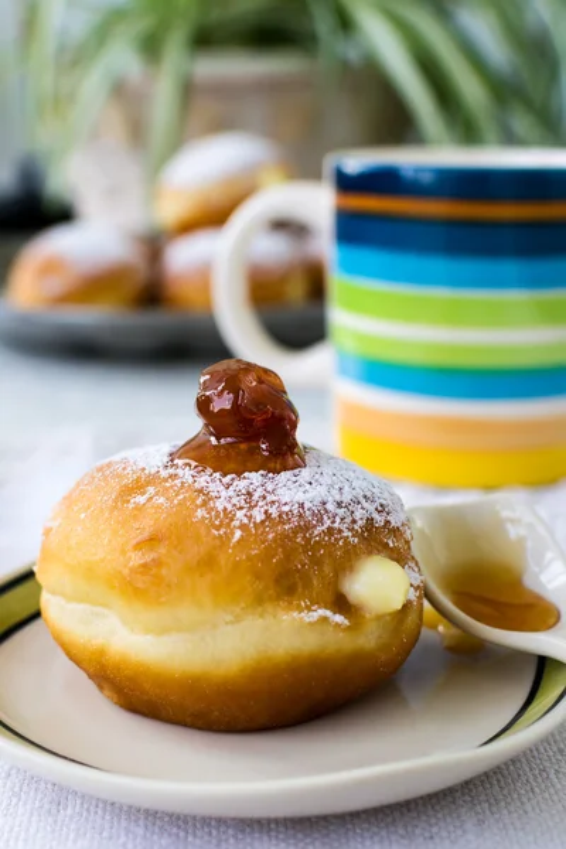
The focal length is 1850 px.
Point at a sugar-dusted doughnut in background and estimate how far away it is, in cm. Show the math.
Position in the image: (263, 266)
Edges: (162, 270), (312, 269)
Size in the image = sqrt((312 - 162)^2 + (270 - 269)^2) = 150 px
Physical size ≈ 6.8 cm
Depth = focal length * physical size / size in the image = 1850 * 6.8 / 150 = 83.9 cm
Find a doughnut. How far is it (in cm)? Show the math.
Position in the image: (232, 569)
Edges: (37, 566), (419, 575)
Size in the image = sqrt((419 - 37)^2 + (575 - 566)^2) = 382 px
Physical size ≈ 9.0 cm
Depth = focal length * physical size / size in the image = 1850 * 9.0 / 382 = 43.6 cm
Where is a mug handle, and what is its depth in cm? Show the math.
Position in the image: (237, 287)
Edges: (265, 364), (270, 186)
Size in the image = sqrt((270 - 265)^2 + (364 - 186)^2) = 178 px
Physical size ≈ 6.8 cm
Depth = focal length * physical size / size in the image = 1850 * 6.8 / 178 = 70.7 cm
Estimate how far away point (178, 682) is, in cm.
43.1
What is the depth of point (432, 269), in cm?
62.0
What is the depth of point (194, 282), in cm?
83.3
